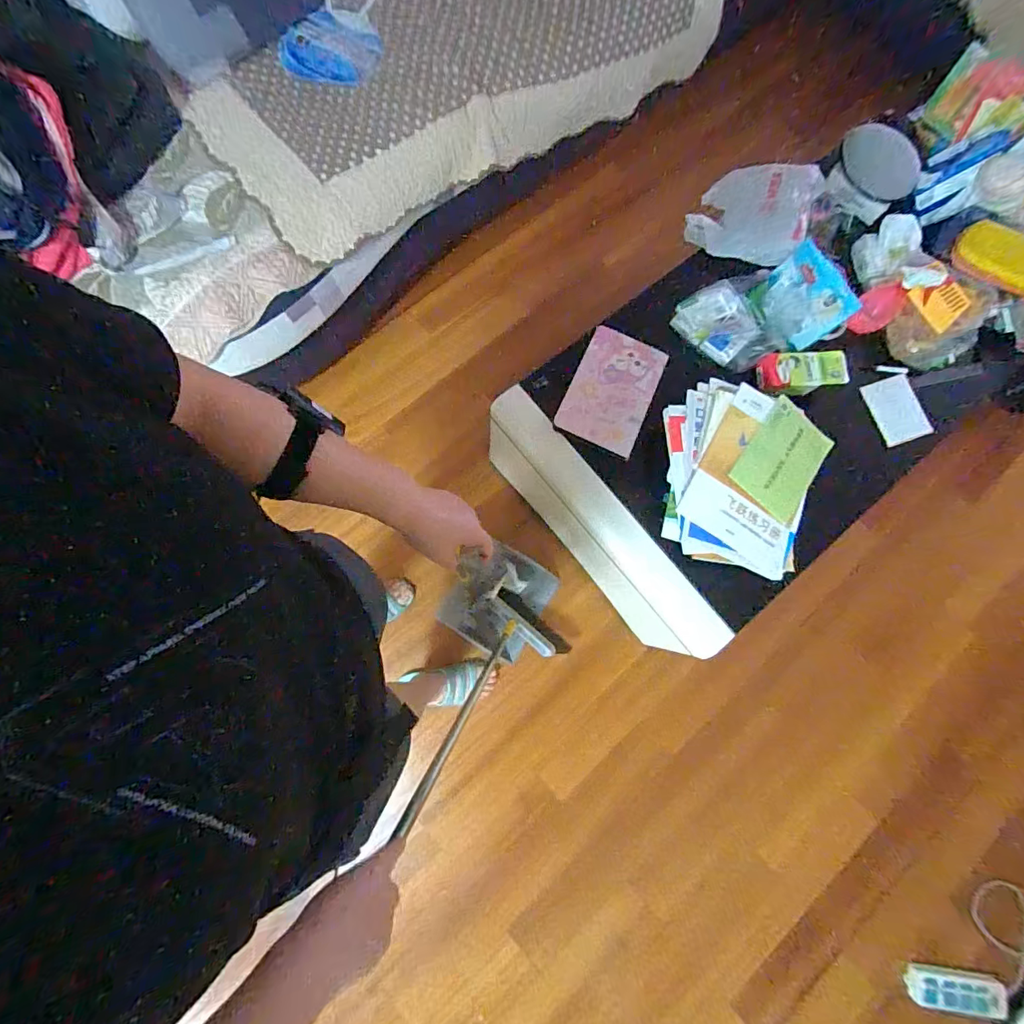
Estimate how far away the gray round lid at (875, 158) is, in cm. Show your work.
Edges: (841, 163), (921, 163)
Actual size ≈ 18.3 cm
Size in the image = 921 - 841 = 80 px
Focal length ≈ 480 px
Distance = focal length · actual size / size in the image = 480 · 18.3 / 80 = 109.8 cm
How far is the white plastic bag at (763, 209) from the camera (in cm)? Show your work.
Edges: (684, 217), (812, 217)
Actual size ≈ 29.3 cm
Size in the image = 812 - 684 = 128 px
Distance = focal length · actual size / size in the image = 480 · 29.3 / 128 = 109.9 cm
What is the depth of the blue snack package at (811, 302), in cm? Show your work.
Edges: (772, 338), (841, 269)
Actual size ≈ 20.3 cm
Size in the image = √((841 - 772)² + (338 - 269)²) = 98 px
Distance = focal length · actual size / size in the image = 480 · 20.3 / 98 = 99.4 cm
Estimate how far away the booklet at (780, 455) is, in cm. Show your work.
Edges: (812, 422), (758, 506)
Actual size ≈ 18.7 cm
Size in the image = √((812 - 758)² + (506 - 422)²) = 100 px
Distance = focal length · actual size / size in the image = 480 · 18.7 / 100 = 89.8 cm
